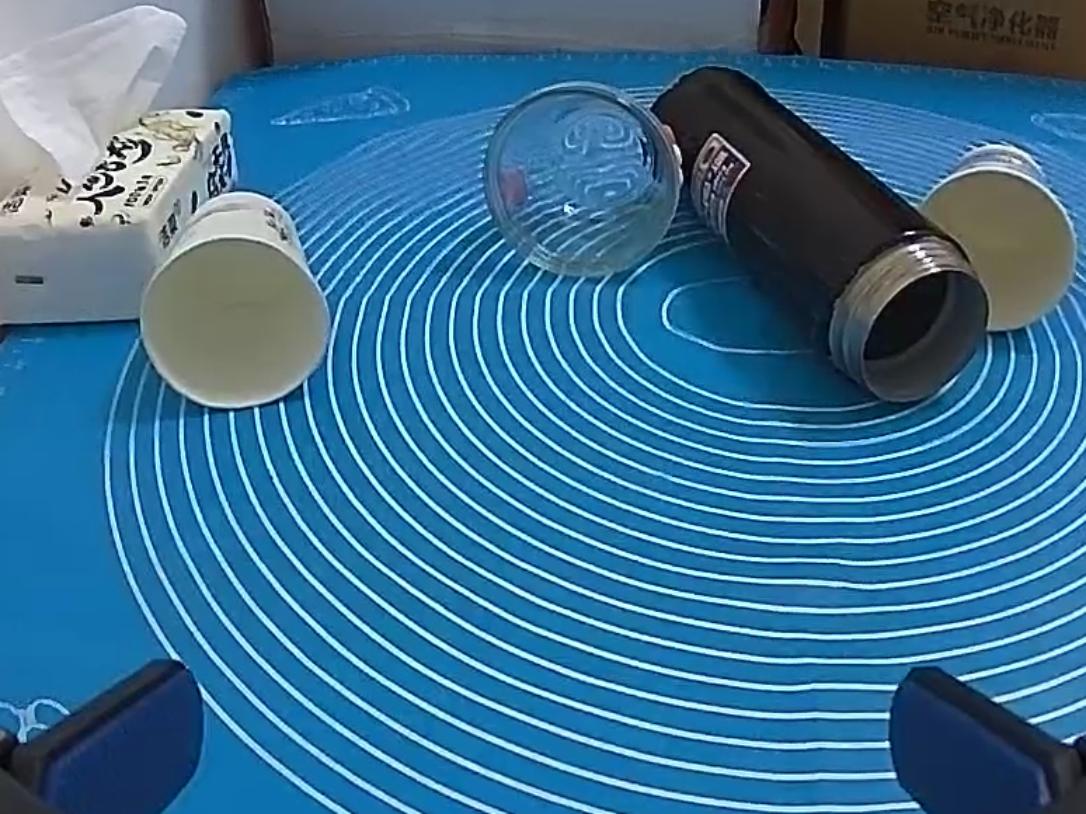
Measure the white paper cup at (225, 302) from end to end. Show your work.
True size ≈ 7.4 cm
Endpoints: (190, 219), (269, 402)
Size in pixels = √((269 - 190)² + (402 - 219)²) = 199 px
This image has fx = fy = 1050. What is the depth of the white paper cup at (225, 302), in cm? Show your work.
Depth = focal length · true size / size in pixels = 1050 · 7.4 / 199 = 39.0 cm
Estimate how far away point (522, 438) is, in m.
0.365
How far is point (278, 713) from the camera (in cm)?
27.3
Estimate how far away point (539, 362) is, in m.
0.401
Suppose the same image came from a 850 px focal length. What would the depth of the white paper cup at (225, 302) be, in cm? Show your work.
Depth = focal length · true size / size in pixels = 850 · 7.4 / 199 = 31.6 cm
